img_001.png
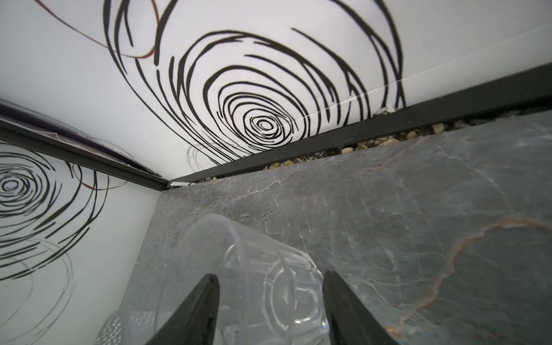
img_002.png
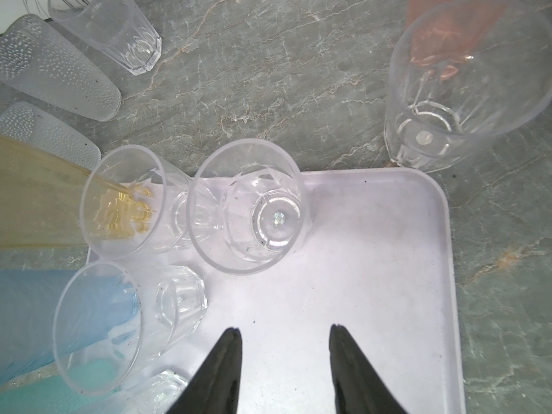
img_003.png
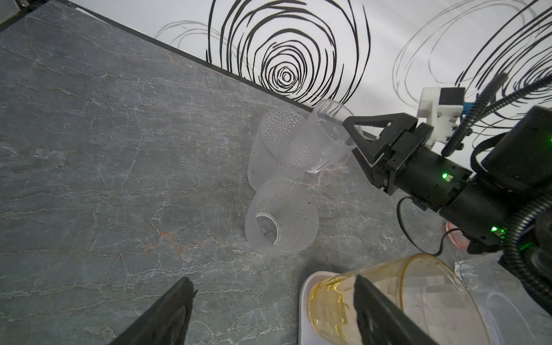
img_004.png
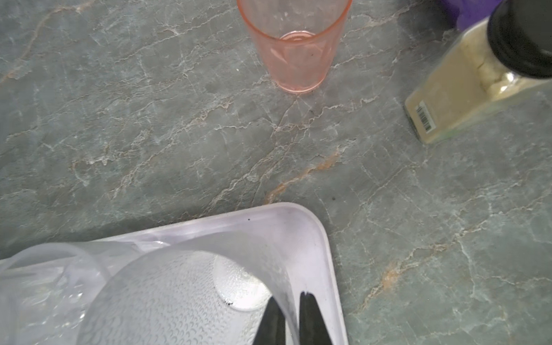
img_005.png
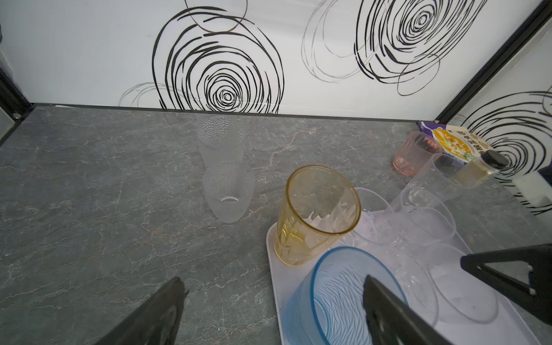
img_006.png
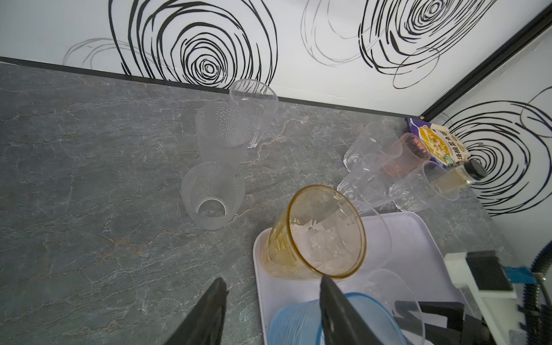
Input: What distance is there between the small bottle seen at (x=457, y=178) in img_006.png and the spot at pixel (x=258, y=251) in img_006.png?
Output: It's about 47.2 cm.
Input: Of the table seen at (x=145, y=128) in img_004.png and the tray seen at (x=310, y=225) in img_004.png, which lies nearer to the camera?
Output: It looks like the tray is nearer.
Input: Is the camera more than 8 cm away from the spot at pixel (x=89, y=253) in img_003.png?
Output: Yep.
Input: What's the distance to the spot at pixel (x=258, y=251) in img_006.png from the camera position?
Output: Roughly 28.2 cm from the viewpoint.
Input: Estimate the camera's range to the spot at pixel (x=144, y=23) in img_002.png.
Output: I'd estimate 30.9 cm.
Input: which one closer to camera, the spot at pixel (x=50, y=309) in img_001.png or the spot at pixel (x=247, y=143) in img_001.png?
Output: The spot at pixel (x=247, y=143) in img_001.png is closer to the camera.
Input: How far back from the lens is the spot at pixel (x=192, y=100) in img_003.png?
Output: Roughly 31.0 cm.
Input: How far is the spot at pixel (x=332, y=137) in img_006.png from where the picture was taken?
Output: Close to 47.8 cm.
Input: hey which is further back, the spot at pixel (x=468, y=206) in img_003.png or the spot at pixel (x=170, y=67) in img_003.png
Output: The spot at pixel (x=170, y=67) in img_003.png is more distant.
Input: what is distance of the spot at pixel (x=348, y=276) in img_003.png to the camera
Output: The camera is 19.3 cm from the spot at pixel (x=348, y=276) in img_003.png.
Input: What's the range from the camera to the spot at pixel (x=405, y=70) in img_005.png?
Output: I'd say 55.5 cm.
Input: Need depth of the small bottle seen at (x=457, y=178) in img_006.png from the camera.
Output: Maybe 43.4 cm.
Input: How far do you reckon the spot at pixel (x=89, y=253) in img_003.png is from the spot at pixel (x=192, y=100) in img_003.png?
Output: roughly 22.6 cm
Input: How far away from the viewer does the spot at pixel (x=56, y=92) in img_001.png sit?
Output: 29.8 cm, roughly.
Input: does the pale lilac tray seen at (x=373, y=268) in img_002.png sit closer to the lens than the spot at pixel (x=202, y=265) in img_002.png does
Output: Yep.
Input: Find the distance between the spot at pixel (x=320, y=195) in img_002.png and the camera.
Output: About 22.7 cm from the camera.
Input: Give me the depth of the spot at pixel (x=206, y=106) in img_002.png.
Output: That's 29.2 cm.
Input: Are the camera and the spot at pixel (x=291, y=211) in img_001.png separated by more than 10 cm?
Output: Yep.
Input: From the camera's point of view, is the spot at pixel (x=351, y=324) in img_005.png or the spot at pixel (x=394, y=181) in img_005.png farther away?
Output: The spot at pixel (x=394, y=181) in img_005.png, I'd say.
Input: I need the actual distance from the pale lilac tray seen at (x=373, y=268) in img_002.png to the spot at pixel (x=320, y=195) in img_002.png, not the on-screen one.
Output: It's about 7.9 cm.
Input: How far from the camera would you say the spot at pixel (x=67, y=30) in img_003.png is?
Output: About 28.0 cm.
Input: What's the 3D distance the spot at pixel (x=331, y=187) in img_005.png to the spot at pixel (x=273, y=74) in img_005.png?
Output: Estimated: 37.1 cm.
